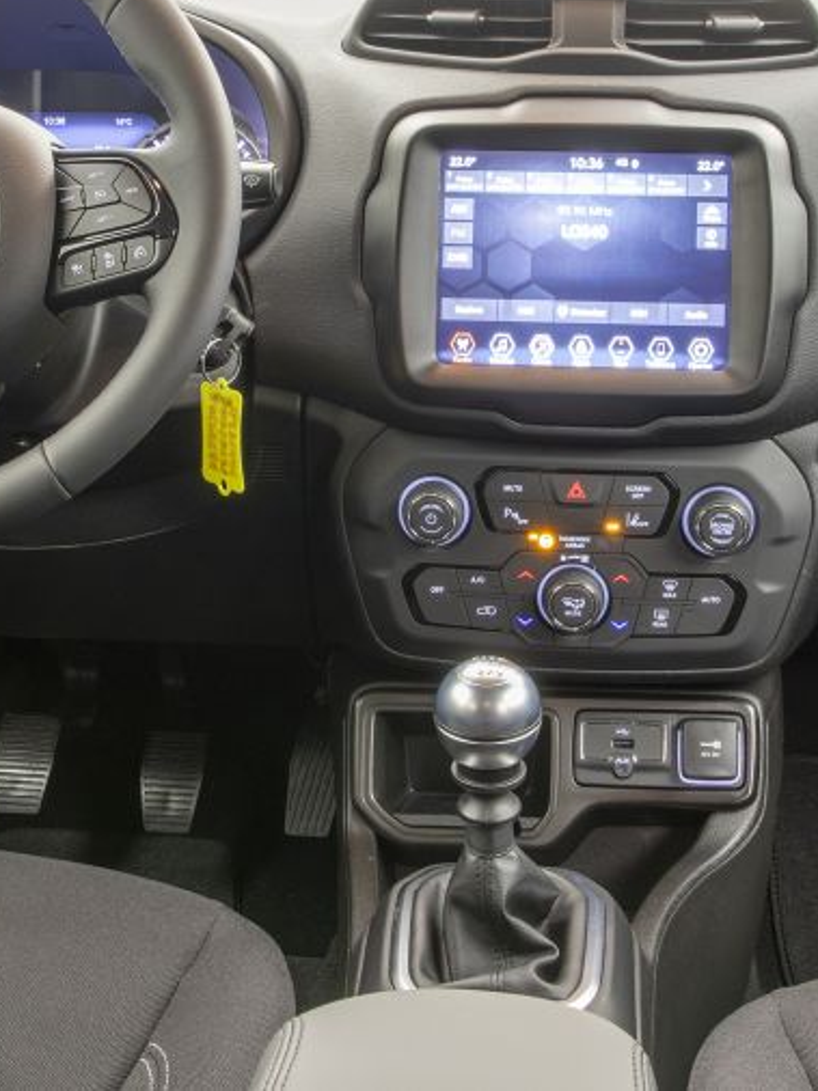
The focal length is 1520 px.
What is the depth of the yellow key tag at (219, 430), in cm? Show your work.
Edge pixels: (221, 378), (223, 497)
True size ≈ 9.4 cm
Size in pixels = √((223 - 221)² + (497 - 378)²) = 119 px
Depth = focal length · true size / size in pixels = 1520 · 9.4 / 119 = 120.1 cm
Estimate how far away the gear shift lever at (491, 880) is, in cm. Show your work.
Edge pixels: (498, 657), (498, 992)
True size ≈ 26.3 cm
Size in pixels = 992 - 657 = 335 px
Depth = focal length · true size / size in pixels = 1520 · 26.3 / 335 = 119.3 cm
